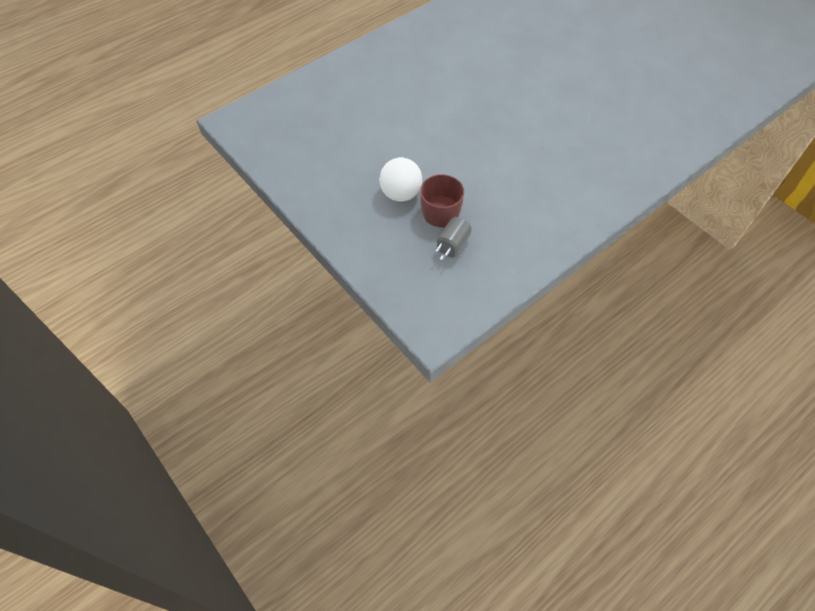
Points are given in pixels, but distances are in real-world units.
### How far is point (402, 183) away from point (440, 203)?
6.4 cm.

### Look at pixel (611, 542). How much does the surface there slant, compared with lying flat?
0°.

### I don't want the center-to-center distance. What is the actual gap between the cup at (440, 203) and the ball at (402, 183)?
0.6 cm.

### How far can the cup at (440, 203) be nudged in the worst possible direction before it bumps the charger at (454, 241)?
0.5 cm.

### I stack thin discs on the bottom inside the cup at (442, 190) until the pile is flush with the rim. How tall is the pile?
3.7 cm.

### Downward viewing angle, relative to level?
59°.

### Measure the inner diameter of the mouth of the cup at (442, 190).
5.3 cm.

